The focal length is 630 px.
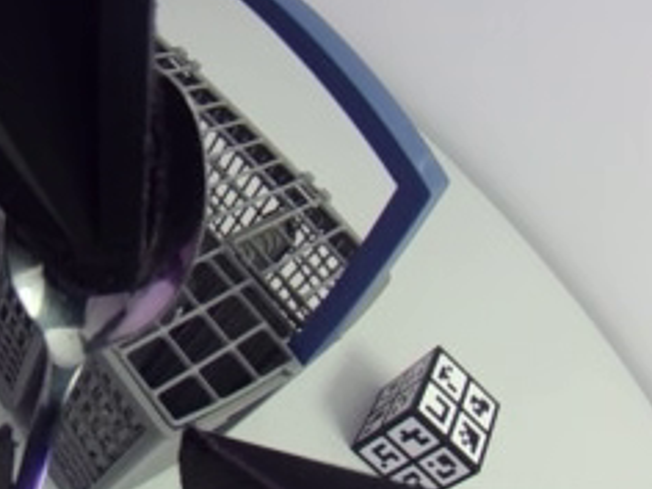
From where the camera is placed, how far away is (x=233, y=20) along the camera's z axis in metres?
0.649

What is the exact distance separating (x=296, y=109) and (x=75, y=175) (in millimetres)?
522

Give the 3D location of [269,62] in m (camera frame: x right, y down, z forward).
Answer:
(-0.051, -0.186, 0.627)

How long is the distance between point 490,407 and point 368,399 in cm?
8.3

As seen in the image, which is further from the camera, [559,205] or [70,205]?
[559,205]

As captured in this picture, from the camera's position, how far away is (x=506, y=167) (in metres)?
0.695

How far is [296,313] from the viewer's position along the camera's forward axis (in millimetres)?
250

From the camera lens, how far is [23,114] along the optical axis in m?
0.076

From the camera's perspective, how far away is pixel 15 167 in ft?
0.255

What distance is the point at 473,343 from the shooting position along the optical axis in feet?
1.702

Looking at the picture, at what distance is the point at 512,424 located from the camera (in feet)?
1.600

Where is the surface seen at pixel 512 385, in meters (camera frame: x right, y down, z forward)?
(0.166, 0.114, 0.517)

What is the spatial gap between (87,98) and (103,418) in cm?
16.0

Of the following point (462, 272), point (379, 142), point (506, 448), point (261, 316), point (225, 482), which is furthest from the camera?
point (462, 272)

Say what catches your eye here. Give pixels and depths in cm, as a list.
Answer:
- small black-and-white patterned cube (429, 421): 34.7 cm

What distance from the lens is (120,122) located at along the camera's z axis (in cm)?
7.8

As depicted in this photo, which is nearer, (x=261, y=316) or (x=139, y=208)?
(x=139, y=208)
